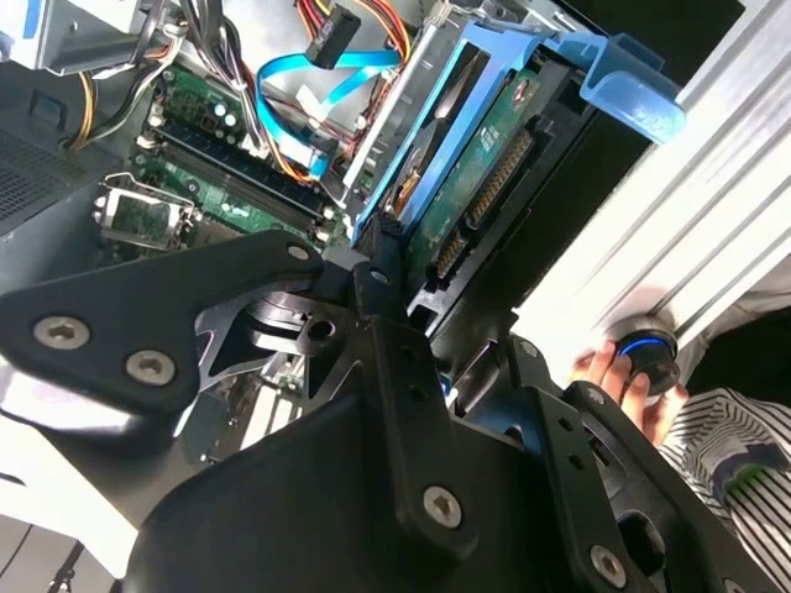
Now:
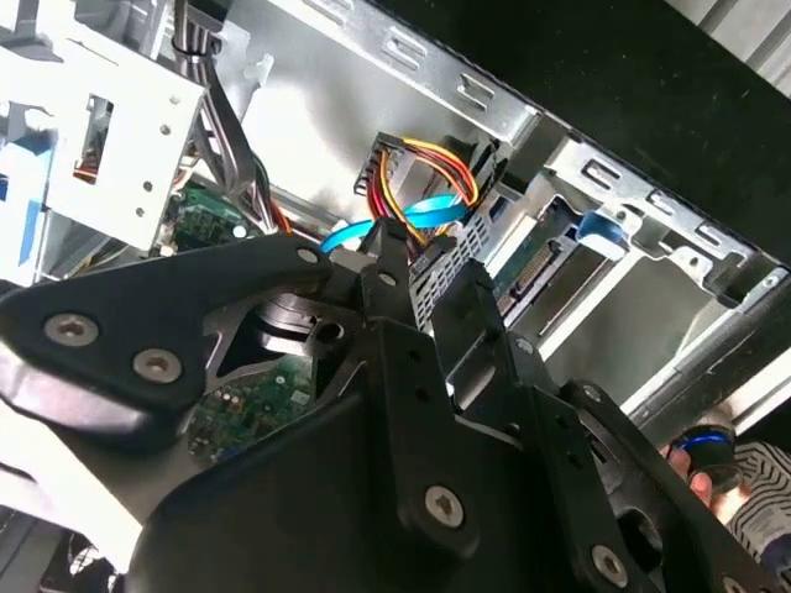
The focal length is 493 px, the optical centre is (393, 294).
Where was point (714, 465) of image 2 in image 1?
[653, 363]
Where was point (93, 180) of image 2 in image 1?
out of view
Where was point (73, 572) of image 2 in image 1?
hidden
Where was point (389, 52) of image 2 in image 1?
out of view
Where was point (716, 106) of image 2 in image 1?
out of view
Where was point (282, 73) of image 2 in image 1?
out of view
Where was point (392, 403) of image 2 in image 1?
on the gripper
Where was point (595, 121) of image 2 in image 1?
out of view
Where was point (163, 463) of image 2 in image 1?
on the gripper
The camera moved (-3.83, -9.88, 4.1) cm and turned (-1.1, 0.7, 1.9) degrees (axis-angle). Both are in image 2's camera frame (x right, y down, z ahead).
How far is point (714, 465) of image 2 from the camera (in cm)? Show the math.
In image 1: (653, 363)
Lens distortion: small
Without the rotation = (653, 363) rotated by (1.1, -0.7, -1.9) degrees = (647, 344)
Parallax in y = 344 - 465 = -121 px
Pixels from centre = 344 - 294 = 50 px
Depth = (focal length * move down - pixels from centre * move ahead) / parallax = (493 * (-9.88) - 50 * 4.1) / (-121) = (-4870.84 - 205) / (-121) = -5075.84 / (-121) = 41.9 cm
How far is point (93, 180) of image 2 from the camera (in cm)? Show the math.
In image 1: out of view, so can't triangulate
Depth: about 15.6 cm
